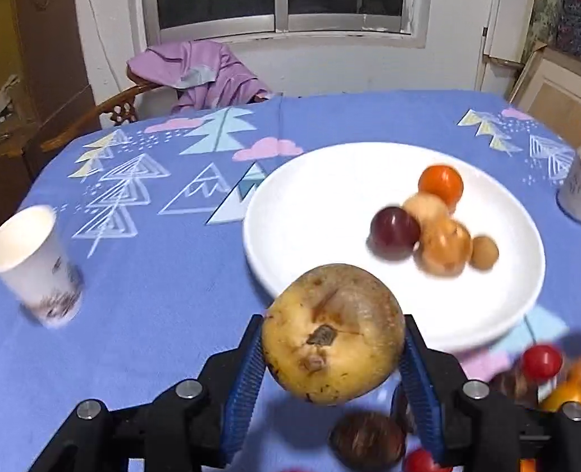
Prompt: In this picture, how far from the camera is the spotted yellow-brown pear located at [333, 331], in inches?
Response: 3.7 inches

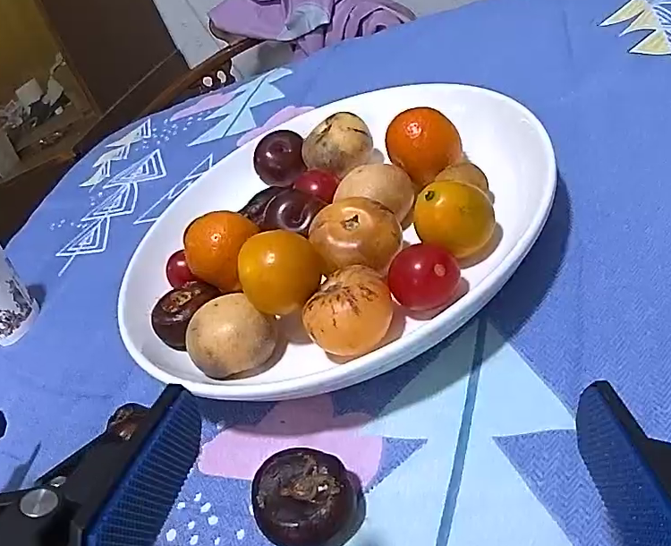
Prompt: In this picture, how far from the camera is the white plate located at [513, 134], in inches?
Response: 11.3 inches

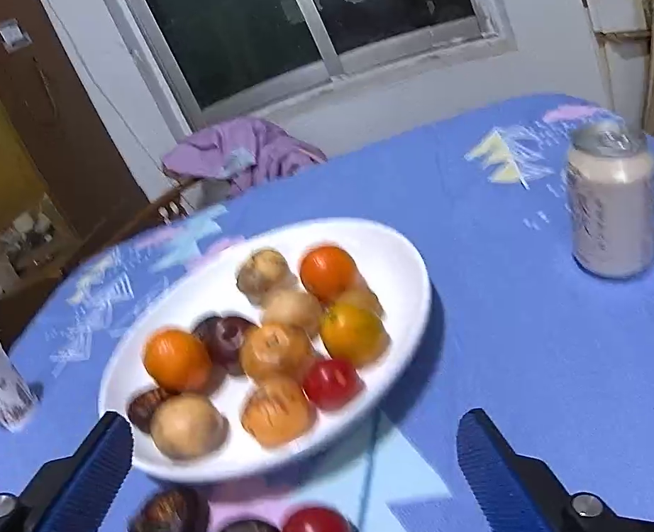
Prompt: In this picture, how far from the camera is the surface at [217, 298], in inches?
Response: 15.5 inches

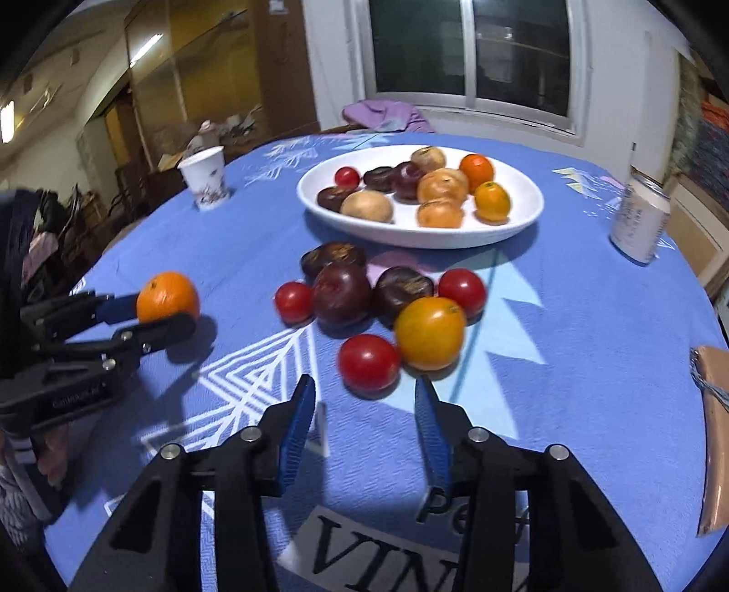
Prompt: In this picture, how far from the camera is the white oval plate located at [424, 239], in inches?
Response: 7.5 inches

